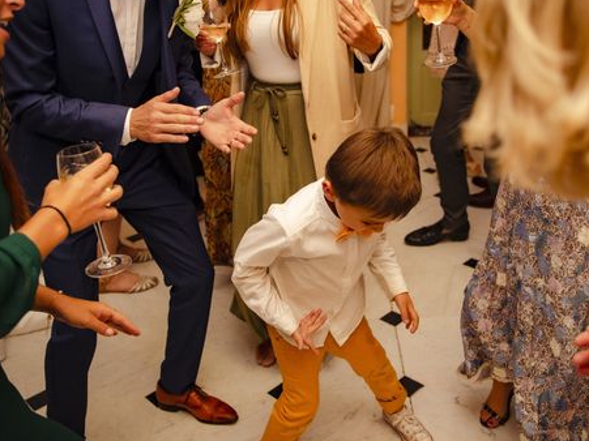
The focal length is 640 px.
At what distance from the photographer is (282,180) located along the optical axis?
2606mm

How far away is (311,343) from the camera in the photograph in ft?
6.29

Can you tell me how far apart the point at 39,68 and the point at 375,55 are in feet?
3.78

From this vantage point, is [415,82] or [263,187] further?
[415,82]

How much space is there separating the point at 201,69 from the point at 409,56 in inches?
96.2

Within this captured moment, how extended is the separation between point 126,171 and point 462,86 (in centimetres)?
189

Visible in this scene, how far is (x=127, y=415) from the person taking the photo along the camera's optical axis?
2.55 metres

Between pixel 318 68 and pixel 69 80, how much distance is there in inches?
34.6

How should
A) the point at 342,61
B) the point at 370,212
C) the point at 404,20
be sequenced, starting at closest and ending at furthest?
the point at 370,212 < the point at 342,61 < the point at 404,20

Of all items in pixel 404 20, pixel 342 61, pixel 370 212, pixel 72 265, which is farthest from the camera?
pixel 404 20

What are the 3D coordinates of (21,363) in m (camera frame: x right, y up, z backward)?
(-1.17, -0.61, -2.88)

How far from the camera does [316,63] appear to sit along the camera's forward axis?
2.40 meters

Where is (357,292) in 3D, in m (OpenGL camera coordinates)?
(0.20, -0.23, -2.07)

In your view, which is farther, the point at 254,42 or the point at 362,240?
the point at 254,42

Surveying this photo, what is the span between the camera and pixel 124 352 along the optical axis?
292 centimetres

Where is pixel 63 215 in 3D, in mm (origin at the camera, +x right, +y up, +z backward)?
(-448, 10, -1279)

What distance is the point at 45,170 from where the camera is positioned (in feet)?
7.07

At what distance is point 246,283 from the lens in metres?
1.88

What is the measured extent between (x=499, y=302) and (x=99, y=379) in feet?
5.51

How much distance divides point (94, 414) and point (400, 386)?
47.1 inches

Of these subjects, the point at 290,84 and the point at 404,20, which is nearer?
the point at 290,84

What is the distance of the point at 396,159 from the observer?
66.9 inches

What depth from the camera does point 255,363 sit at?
2.78 m
